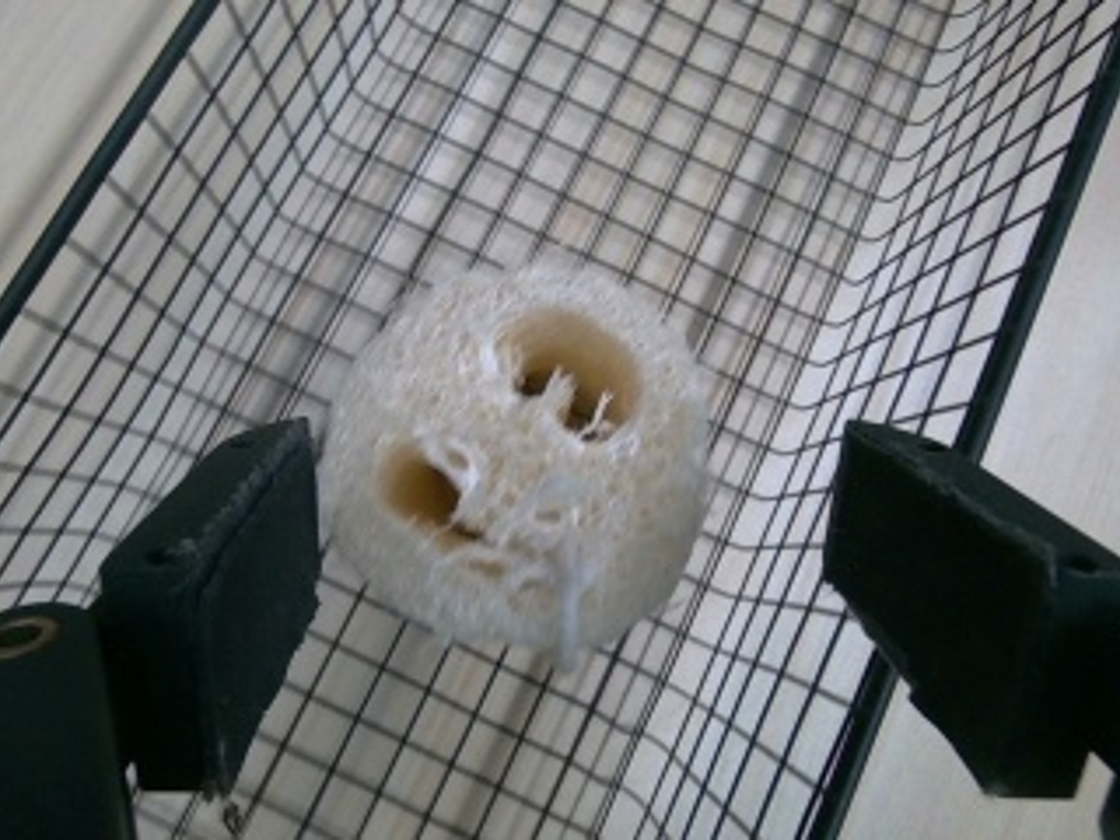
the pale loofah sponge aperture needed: 5.8 centimetres
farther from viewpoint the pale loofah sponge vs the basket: the basket
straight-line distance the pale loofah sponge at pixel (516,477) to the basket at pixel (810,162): 15.3 centimetres
